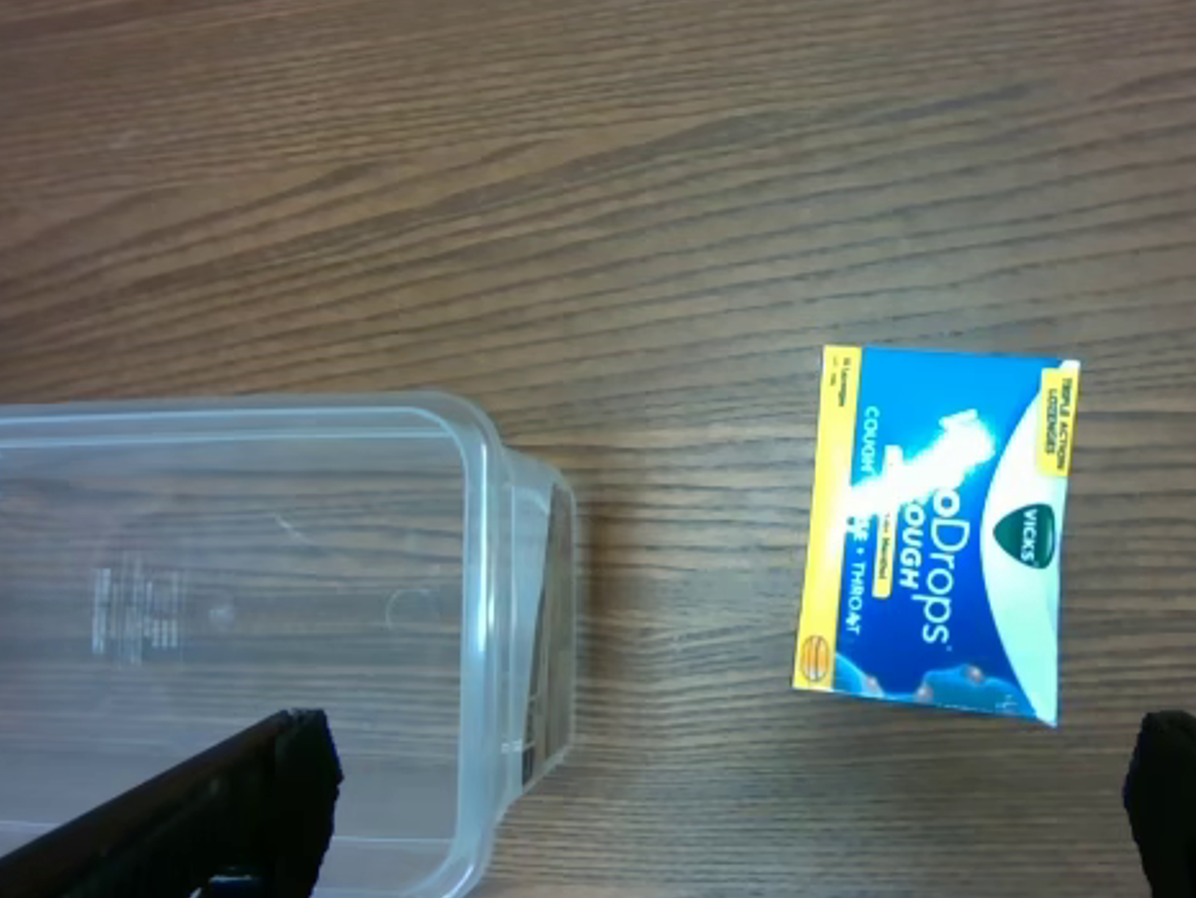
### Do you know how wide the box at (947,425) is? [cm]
7.7 cm.

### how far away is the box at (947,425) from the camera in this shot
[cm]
26.6 cm.

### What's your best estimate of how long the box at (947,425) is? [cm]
11.1 cm.

